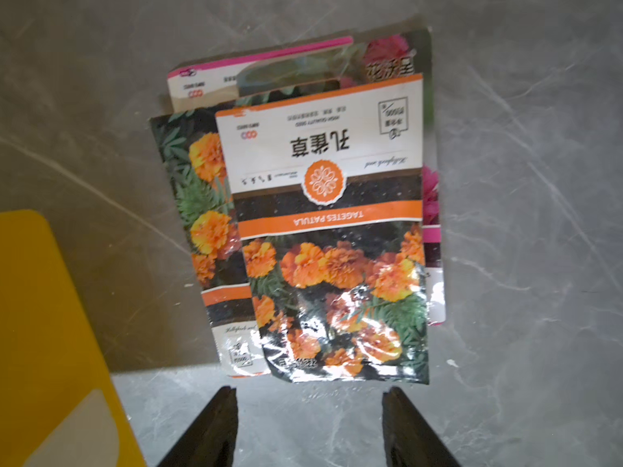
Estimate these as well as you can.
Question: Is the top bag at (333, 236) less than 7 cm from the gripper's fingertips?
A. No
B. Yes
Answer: A.

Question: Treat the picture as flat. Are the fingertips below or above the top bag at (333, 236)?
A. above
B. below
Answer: B.

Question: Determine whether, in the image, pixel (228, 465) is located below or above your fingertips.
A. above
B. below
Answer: B.

